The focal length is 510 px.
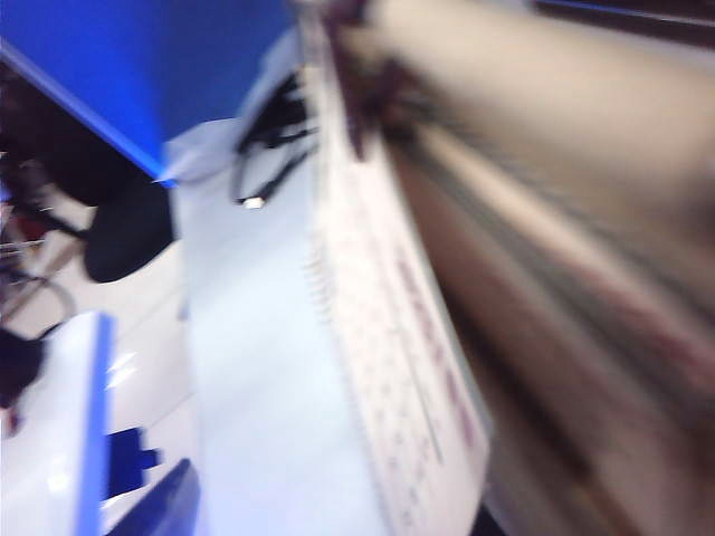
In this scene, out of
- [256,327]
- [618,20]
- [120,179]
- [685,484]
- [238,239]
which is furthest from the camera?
[120,179]

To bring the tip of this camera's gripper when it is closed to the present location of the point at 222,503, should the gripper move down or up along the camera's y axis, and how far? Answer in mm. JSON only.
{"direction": "down", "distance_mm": 80}

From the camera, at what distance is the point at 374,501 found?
0.675 feet

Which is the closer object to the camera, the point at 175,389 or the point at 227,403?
the point at 227,403

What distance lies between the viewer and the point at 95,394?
1.354ft

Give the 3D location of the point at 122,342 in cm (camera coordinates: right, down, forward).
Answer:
(-103.8, 32.6, 219.5)

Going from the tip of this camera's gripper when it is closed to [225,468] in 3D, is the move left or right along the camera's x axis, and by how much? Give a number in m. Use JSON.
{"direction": "left", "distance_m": 0.063}

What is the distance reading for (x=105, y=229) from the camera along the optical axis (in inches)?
58.60

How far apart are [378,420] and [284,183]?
0.773ft

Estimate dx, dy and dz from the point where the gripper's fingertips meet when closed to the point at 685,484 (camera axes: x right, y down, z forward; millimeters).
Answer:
(102, 26, 51)

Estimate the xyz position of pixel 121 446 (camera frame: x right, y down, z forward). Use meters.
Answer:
(-0.231, 0.171, 0.486)

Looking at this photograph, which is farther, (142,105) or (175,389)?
(175,389)

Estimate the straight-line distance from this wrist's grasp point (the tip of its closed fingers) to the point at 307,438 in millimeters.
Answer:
157

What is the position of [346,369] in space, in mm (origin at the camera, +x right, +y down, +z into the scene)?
(-9, 52, 255)

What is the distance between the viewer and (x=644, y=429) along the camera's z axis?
16.0 centimetres

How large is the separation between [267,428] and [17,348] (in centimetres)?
34.0

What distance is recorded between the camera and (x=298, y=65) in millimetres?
456

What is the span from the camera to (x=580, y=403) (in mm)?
174

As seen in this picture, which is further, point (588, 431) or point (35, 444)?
point (35, 444)

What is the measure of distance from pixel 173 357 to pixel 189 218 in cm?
155.8

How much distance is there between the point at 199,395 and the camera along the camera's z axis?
1.029 ft

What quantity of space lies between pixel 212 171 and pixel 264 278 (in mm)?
197

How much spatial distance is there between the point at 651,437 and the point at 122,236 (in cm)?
145.3

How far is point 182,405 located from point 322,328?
62.26 inches

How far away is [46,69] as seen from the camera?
0.45 meters

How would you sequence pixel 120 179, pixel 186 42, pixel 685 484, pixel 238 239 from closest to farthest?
pixel 685 484 < pixel 238 239 < pixel 186 42 < pixel 120 179

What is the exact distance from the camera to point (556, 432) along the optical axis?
0.17 meters
